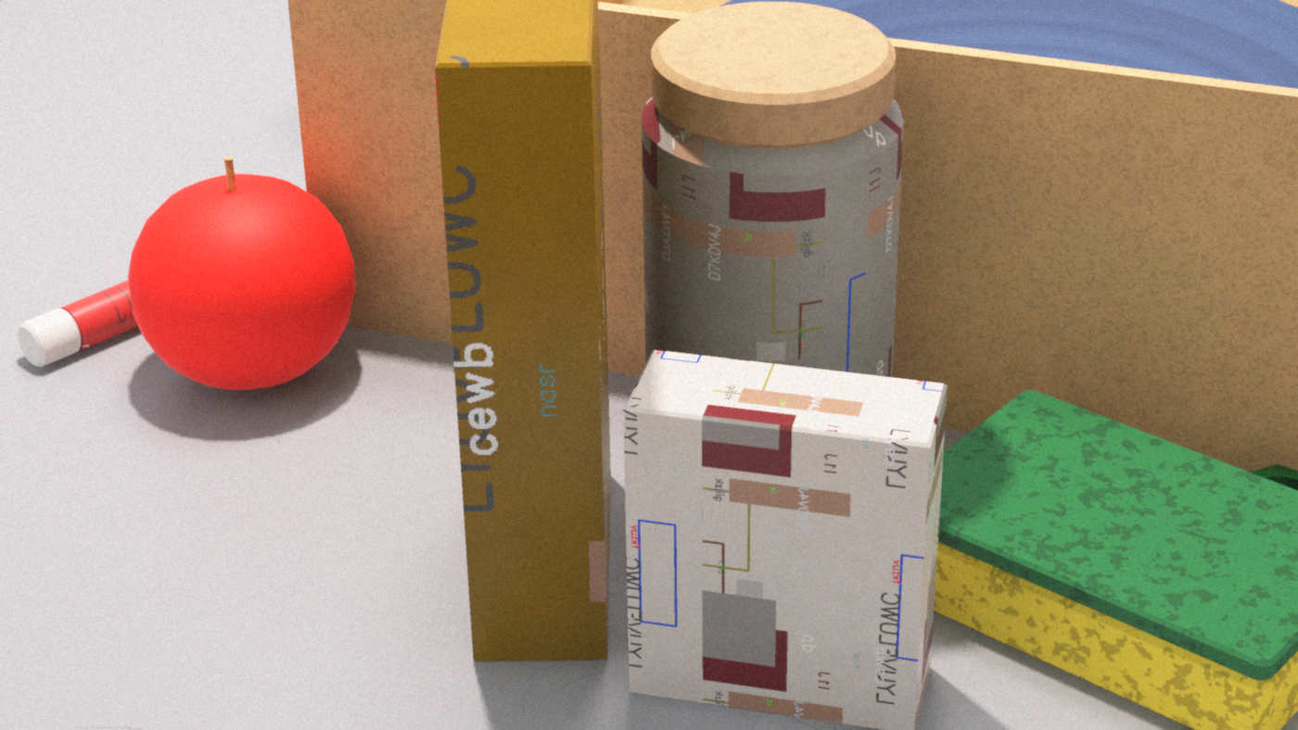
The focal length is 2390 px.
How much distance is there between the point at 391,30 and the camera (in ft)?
2.31

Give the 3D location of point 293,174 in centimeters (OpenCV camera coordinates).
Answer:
(-12.8, -6.8, 86.0)

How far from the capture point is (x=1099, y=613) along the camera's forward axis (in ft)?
1.95

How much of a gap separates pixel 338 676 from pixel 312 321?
13.4 centimetres

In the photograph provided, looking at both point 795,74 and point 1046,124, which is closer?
point 795,74

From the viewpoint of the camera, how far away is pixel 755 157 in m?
0.60

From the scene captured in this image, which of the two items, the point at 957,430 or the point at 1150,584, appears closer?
the point at 1150,584

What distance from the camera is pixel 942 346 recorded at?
2.282 ft

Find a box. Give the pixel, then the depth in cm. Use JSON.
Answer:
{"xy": [782, 537], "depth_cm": 56.8}

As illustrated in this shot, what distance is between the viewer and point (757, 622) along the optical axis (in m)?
0.58

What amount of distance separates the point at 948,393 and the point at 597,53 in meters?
0.17

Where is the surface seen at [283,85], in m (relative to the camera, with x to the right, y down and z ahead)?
(-0.141, -0.108, 0.926)

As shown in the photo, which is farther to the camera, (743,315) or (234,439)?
(234,439)

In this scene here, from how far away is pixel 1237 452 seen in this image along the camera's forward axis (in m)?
0.68

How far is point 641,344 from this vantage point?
2.398 ft

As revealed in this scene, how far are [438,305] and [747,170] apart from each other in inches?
7.06

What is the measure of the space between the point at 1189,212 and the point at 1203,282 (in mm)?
21

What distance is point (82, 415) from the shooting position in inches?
28.43
